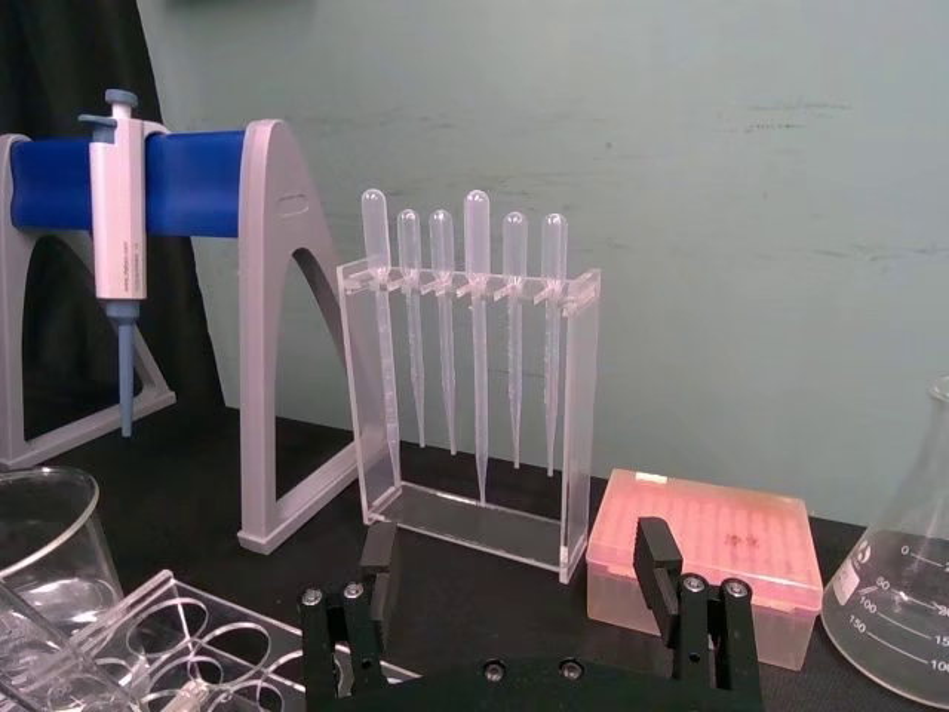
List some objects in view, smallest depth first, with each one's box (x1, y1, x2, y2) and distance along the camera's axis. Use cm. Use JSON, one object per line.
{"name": "glass beaker", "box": [0, 467, 122, 635], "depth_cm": 22.2}
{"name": "glass Erlenmeyer flask", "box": [821, 377, 949, 709], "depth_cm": 27.4}
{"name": "clear plastic transfer pipette", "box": [541, 214, 568, 476], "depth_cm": 30.3}
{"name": "pink pipette tip box", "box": [587, 469, 823, 670], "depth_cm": 30.9}
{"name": "clear acrylic pipette rack", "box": [338, 190, 601, 583], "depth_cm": 30.9}
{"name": "clear plastic transfer pipette", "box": [495, 212, 528, 469], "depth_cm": 31.1}
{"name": "white blue micropipette", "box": [464, 190, 491, 504], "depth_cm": 32.3}
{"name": "clear plastic transfer pipette", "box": [429, 209, 457, 455], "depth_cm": 34.1}
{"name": "clear plastic transfer pipette", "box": [396, 209, 426, 448], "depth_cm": 34.5}
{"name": "clear plastic transfer pipette", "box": [362, 188, 400, 481], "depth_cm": 34.9}
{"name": "blue white pipette stand", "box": [0, 92, 357, 553], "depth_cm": 35.2}
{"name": "white blue micropipette", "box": [80, 89, 163, 438], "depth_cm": 37.9}

